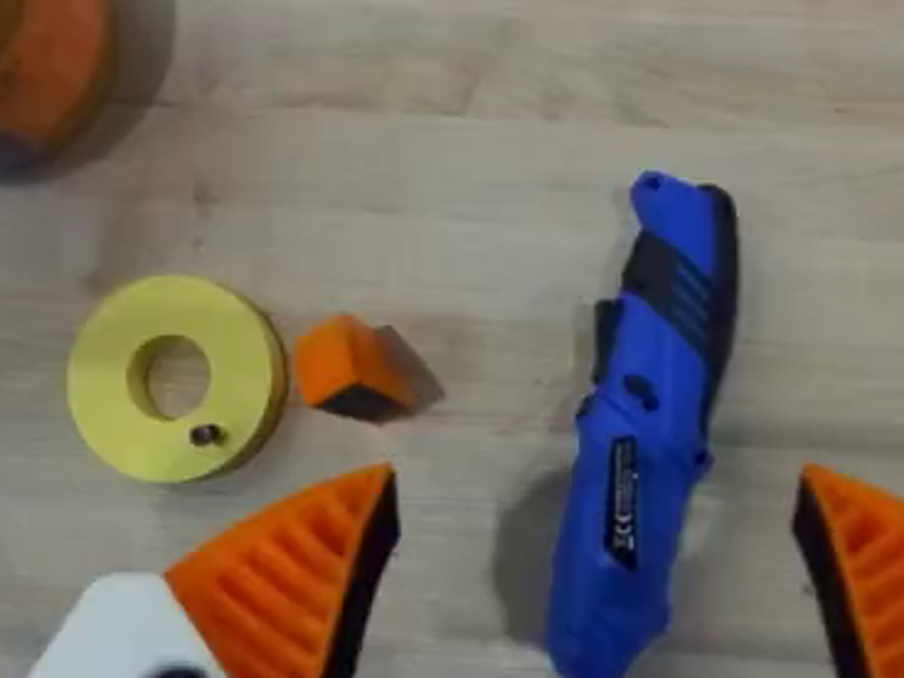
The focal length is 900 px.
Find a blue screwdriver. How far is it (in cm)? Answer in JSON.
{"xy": [639, 445], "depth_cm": 34.6}
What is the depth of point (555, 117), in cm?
39.7
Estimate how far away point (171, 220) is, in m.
0.403
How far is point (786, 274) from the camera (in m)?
0.389
